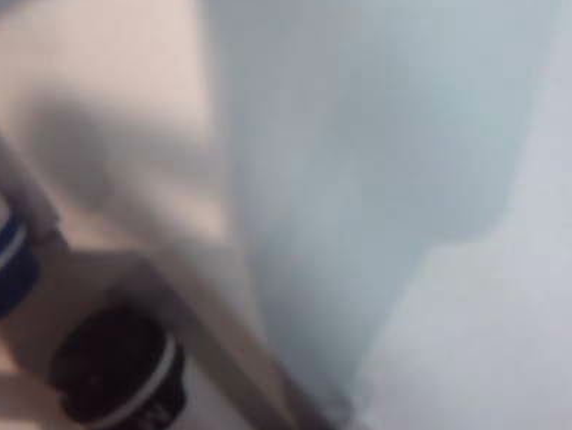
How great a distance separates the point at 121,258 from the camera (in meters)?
0.087

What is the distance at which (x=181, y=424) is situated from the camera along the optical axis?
3.30 inches

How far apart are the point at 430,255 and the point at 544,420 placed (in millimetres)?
36

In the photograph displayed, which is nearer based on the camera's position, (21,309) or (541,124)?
(541,124)

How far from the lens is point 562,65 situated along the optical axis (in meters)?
0.067

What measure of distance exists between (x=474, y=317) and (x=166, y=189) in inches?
1.70

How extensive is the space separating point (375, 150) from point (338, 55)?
12mm

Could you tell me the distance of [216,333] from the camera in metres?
0.094

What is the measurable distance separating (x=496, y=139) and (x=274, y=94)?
25 millimetres

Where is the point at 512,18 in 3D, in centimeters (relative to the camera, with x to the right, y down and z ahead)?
(2.2, -1.9, 6.4)

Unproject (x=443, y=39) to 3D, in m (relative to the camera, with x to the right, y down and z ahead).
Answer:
(0.016, -0.018, 0.066)

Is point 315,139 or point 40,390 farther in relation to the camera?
point 40,390

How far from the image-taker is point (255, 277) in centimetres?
8.7

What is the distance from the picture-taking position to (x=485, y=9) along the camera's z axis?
6.4 centimetres

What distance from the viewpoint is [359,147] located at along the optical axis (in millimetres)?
75

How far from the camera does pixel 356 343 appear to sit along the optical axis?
93 millimetres

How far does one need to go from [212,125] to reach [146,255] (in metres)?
0.022

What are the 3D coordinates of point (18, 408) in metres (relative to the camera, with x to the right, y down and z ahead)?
(-0.042, 0.030, 0.107)

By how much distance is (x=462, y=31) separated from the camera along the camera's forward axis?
66 millimetres

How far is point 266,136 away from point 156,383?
3.2cm

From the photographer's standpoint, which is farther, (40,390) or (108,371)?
(40,390)
